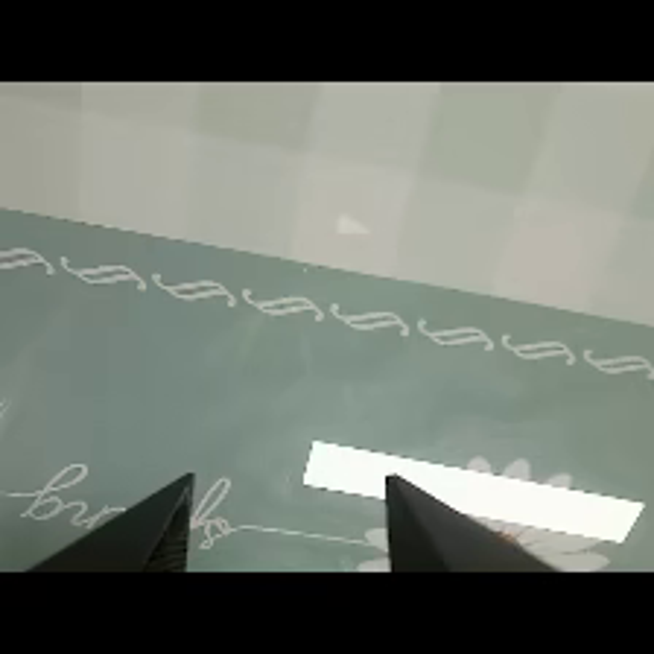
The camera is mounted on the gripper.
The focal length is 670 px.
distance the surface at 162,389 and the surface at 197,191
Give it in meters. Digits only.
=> 0.088
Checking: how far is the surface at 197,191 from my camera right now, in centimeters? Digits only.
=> 25.1
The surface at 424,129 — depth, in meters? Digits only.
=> 0.239
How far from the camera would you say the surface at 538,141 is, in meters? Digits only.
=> 0.240
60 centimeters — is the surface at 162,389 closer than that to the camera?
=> yes
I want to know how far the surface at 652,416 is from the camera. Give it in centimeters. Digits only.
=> 29.4
